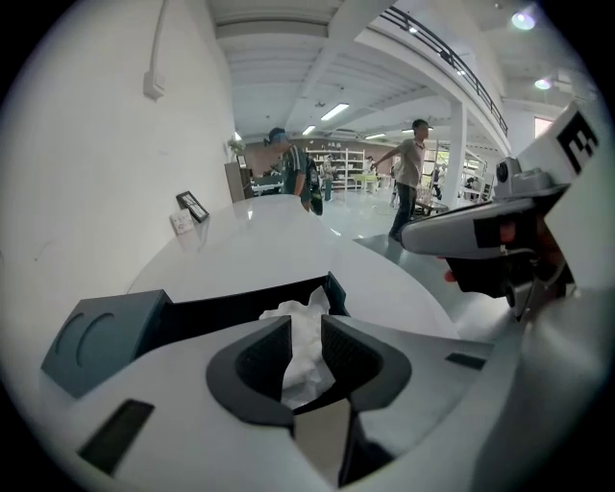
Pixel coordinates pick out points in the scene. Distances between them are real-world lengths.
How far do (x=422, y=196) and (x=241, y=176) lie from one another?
337.5 cm

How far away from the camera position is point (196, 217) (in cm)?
52.6

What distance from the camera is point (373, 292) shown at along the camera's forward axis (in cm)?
21.1

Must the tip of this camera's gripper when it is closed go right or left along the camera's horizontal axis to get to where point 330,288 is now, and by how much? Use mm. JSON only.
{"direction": "right", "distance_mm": 23}

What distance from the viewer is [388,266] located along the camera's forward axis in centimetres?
26.7

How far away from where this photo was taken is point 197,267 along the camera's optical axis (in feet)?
0.91

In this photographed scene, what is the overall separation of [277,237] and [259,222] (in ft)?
0.53

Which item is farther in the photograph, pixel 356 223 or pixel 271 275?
pixel 356 223

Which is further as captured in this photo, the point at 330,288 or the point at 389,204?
the point at 389,204

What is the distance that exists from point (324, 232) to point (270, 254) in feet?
0.56

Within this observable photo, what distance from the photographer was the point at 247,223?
50.7 cm

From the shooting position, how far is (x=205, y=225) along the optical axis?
52.5 cm

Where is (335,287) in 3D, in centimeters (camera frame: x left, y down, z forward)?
(-3.7, 5.2, 17.3)

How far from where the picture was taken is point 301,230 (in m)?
0.43

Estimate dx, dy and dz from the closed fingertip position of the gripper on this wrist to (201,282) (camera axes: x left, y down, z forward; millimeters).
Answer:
(207, 15, 126)

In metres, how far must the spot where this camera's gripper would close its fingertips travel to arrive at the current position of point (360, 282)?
0.15

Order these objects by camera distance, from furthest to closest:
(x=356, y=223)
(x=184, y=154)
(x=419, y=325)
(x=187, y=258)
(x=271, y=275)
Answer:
(x=356, y=223)
(x=184, y=154)
(x=187, y=258)
(x=271, y=275)
(x=419, y=325)

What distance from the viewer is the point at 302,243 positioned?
354 mm

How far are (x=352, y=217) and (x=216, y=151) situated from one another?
112.63 inches

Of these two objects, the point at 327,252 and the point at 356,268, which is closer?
the point at 356,268

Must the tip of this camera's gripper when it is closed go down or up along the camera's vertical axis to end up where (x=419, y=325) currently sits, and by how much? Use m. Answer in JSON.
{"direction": "down", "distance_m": 0.053}

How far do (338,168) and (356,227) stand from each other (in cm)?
309.5

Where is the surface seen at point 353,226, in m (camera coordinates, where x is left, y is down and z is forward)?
(-0.936, -0.395, 2.801)

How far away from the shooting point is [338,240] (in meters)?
0.36

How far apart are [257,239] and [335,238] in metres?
0.21

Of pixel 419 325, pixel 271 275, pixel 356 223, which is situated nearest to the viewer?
pixel 419 325

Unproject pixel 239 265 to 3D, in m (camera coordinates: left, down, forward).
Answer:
(0.137, 0.041, 0.282)
